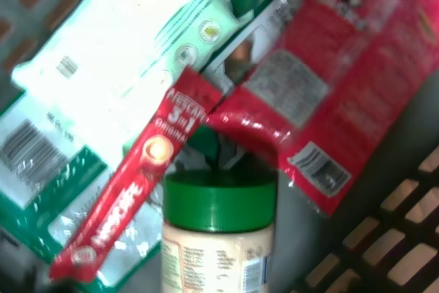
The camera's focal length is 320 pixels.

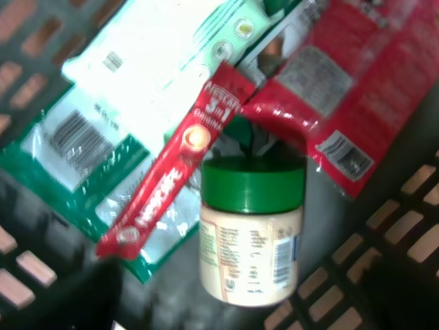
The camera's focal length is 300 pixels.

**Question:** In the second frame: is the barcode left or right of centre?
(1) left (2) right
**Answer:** 2

